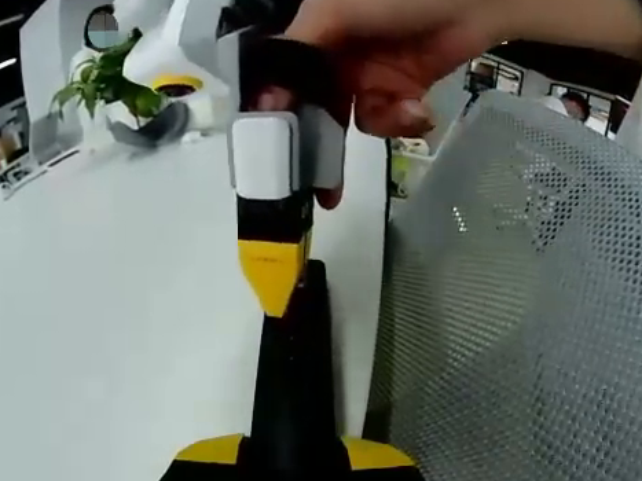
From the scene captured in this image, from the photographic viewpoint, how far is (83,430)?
92 mm

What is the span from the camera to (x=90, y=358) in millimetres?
132

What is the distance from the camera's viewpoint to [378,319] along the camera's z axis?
18.1 centimetres

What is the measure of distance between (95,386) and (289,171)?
6.37 inches

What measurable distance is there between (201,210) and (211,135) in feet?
1.154

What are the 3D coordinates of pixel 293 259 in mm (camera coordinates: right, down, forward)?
(-11, 8, 120)

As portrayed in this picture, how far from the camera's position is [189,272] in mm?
203

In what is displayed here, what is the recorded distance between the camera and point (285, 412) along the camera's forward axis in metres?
0.106

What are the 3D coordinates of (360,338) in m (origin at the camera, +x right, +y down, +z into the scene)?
(0.024, 0.057, 0.164)

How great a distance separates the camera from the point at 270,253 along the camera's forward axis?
0.119m

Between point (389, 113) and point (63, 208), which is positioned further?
point (63, 208)

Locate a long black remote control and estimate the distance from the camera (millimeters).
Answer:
(289, 406), 109 millimeters

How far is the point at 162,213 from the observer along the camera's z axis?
28.0cm

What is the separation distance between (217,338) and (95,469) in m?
0.108

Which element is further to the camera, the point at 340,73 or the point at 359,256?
the point at 359,256

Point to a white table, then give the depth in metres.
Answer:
[76,351], 0.134 metres

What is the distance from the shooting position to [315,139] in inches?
4.26

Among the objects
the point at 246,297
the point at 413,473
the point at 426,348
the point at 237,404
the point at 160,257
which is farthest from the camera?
the point at 160,257

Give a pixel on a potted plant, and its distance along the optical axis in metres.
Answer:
(112, 79), 0.430 metres

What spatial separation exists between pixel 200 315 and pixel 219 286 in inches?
1.10
